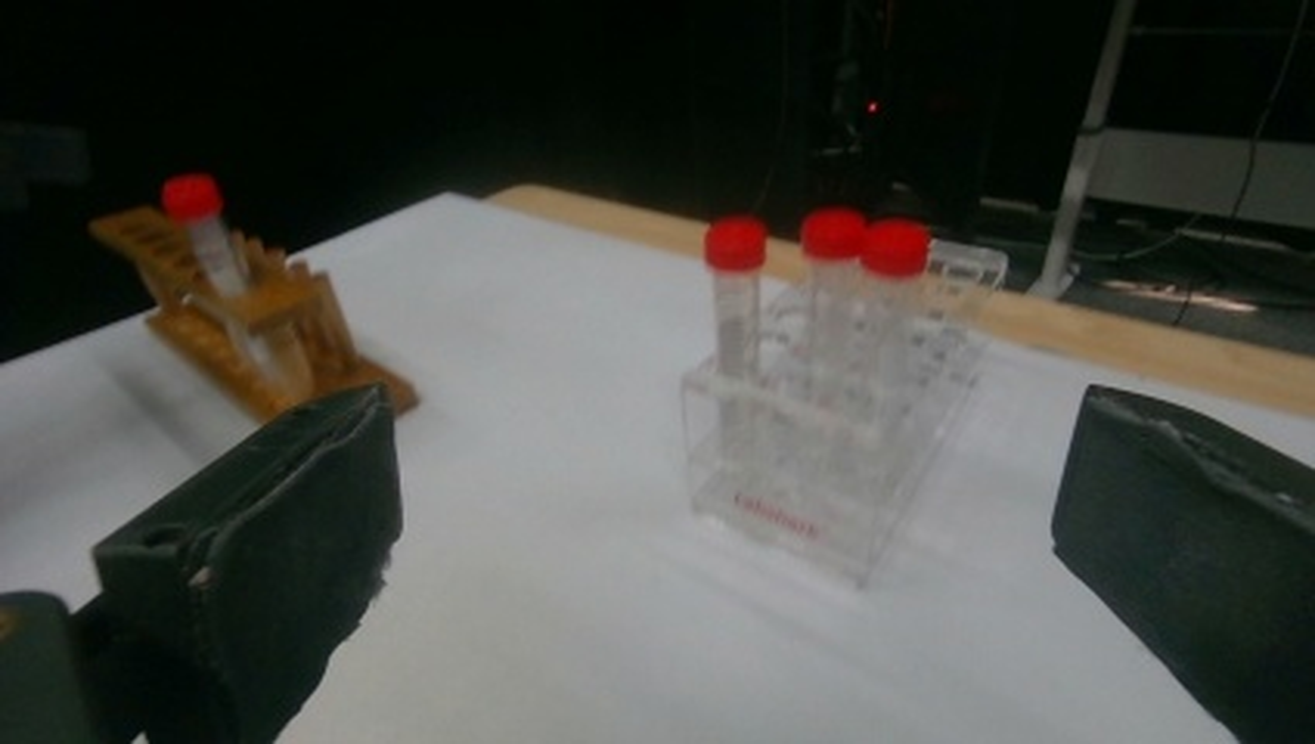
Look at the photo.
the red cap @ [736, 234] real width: 1.9 centimeters
